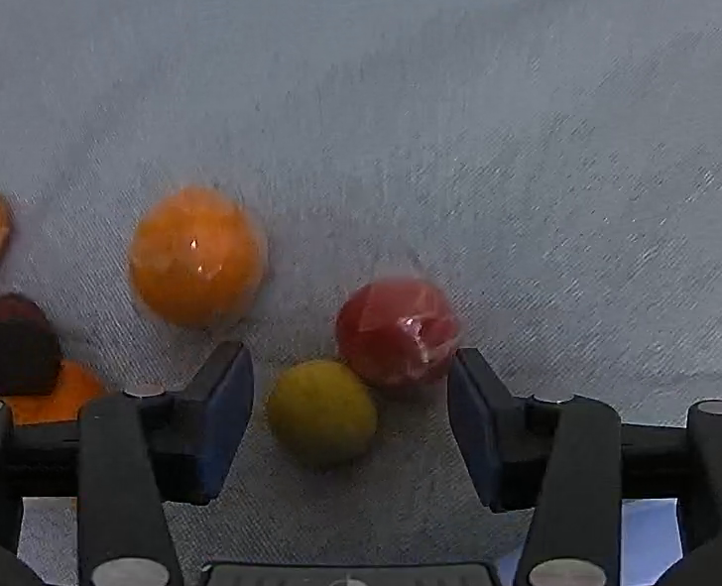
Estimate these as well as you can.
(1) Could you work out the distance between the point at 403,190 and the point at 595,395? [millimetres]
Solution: around 81 millimetres
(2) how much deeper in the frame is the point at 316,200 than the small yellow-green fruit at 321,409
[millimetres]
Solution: around 42 millimetres
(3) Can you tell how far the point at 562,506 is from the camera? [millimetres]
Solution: around 74 millimetres
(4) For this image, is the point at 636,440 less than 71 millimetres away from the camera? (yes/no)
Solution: no
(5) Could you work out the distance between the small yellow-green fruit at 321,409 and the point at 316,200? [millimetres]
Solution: around 70 millimetres
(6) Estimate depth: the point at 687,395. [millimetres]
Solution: around 171 millimetres
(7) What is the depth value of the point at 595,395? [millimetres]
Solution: around 178 millimetres
